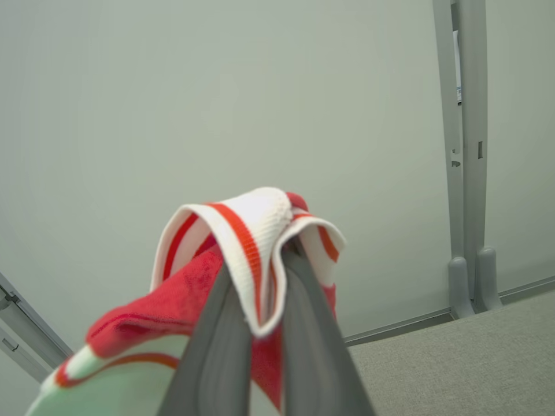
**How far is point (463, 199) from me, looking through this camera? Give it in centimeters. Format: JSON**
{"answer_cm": 58.5}

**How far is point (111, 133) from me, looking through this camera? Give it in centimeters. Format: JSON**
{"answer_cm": 46.8}

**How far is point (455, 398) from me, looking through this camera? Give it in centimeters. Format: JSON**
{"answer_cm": 32.1}

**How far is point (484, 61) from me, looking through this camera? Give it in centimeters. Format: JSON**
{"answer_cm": 47.0}

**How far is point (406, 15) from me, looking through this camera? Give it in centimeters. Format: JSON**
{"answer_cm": 43.5}

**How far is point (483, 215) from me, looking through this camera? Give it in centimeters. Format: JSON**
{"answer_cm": 60.5}

